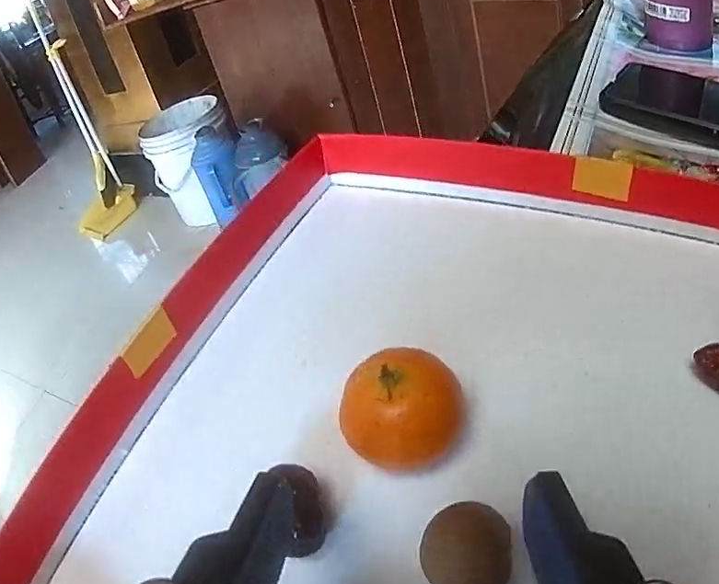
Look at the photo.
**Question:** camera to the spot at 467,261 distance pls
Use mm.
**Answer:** About 223 millimeters.

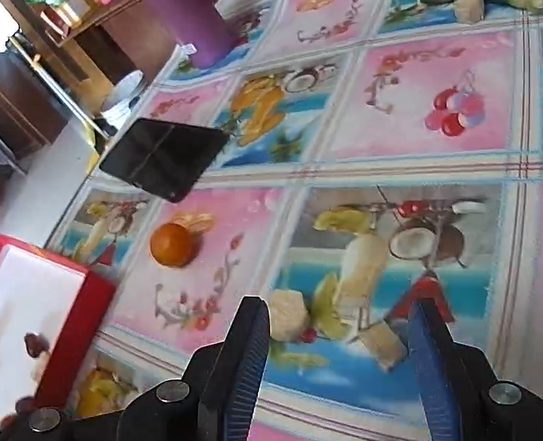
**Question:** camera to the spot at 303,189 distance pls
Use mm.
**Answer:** About 290 millimeters.

